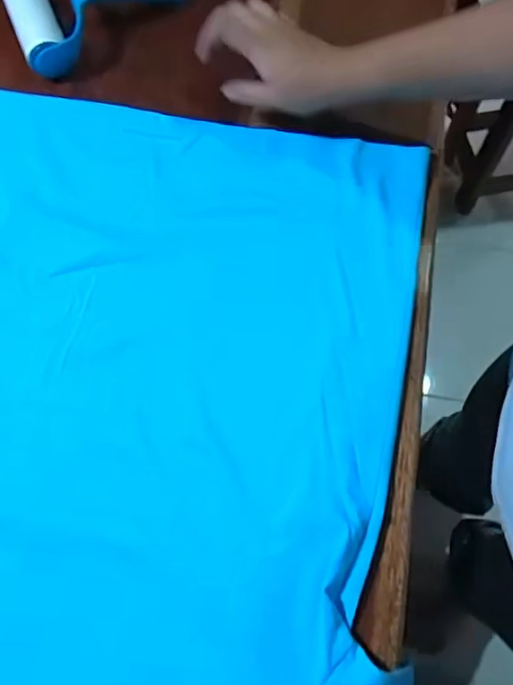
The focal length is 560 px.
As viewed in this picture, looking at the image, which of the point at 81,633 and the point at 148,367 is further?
the point at 148,367

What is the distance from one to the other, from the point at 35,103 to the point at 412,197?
1.262 ft

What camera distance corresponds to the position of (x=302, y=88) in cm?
48.5

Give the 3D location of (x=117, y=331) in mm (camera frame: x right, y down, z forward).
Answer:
(-122, -12, 497)

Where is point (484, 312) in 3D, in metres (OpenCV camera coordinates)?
(0.606, -0.087, 1.485)

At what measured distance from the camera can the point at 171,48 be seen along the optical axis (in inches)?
24.59

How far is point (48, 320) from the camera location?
1.621 feet

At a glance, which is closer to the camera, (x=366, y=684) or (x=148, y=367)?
(x=366, y=684)

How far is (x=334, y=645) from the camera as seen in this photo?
15.65 inches

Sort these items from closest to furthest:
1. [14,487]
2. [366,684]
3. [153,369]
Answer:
[366,684]
[14,487]
[153,369]

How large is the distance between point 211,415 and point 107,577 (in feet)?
0.451

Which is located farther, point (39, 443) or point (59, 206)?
point (59, 206)

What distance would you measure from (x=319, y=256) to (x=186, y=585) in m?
0.284

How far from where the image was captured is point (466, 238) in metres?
1.446

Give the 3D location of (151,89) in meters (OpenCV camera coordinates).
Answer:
(-0.119, -0.287, 0.610)

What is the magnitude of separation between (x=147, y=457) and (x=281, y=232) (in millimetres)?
226

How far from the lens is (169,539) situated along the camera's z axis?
0.434 meters

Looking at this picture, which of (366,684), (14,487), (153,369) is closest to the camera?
(366,684)

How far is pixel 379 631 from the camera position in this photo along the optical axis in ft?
1.326

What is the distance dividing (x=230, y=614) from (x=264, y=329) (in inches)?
8.57

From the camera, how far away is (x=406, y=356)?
1.526ft

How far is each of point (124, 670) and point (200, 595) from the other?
6.6 centimetres

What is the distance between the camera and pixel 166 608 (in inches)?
16.54
